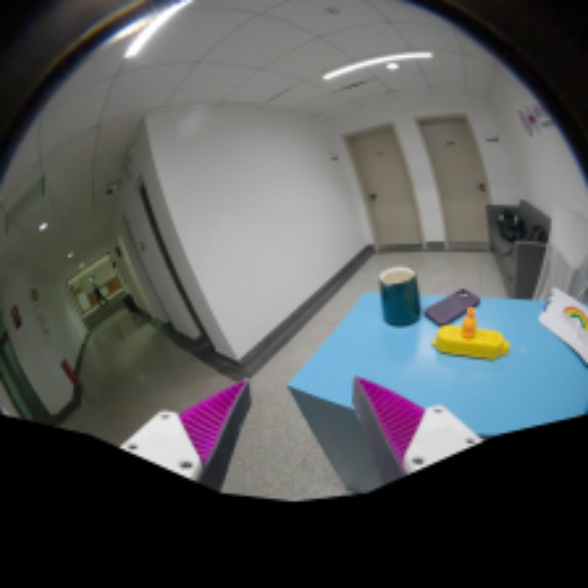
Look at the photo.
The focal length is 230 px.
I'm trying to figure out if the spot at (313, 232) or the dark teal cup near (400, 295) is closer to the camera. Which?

dark teal cup near (400, 295)

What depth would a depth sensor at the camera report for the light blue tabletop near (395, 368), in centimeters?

40

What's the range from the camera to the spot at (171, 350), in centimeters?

260

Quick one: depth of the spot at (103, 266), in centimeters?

496

